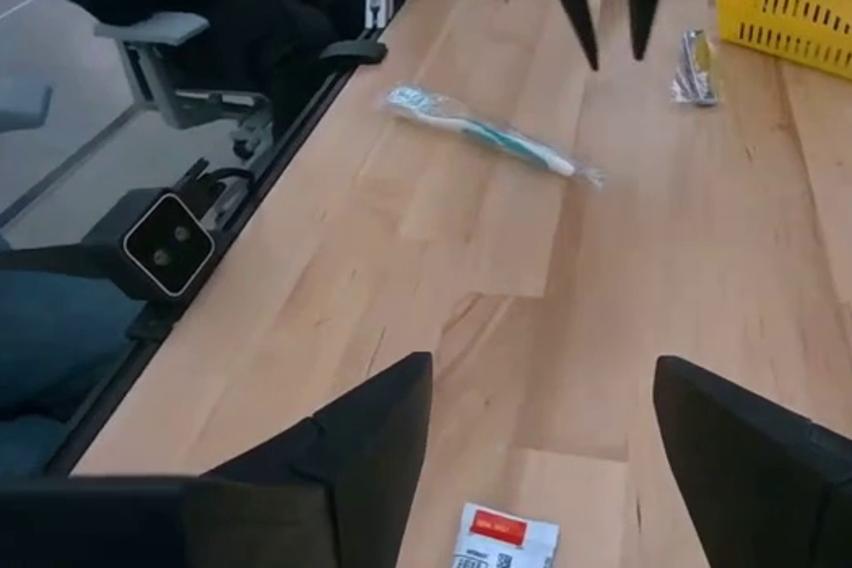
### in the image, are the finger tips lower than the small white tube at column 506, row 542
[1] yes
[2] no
[2]

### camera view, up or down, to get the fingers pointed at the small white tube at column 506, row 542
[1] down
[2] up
[1]

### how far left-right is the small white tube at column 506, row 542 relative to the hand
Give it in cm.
1.0 centimetres to the left

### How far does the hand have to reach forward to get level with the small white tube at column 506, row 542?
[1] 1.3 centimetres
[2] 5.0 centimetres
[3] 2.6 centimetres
[2]

